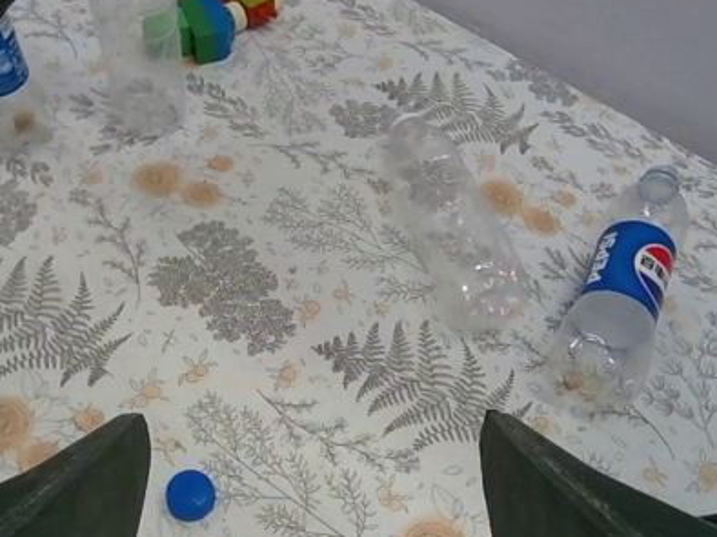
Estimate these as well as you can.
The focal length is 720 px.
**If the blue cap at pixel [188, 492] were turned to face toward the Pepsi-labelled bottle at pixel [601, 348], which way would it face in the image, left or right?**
Right.

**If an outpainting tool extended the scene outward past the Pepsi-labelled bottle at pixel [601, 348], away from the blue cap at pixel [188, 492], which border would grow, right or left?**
Right.

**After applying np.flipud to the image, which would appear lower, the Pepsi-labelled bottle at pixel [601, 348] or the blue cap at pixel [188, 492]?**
The Pepsi-labelled bottle.

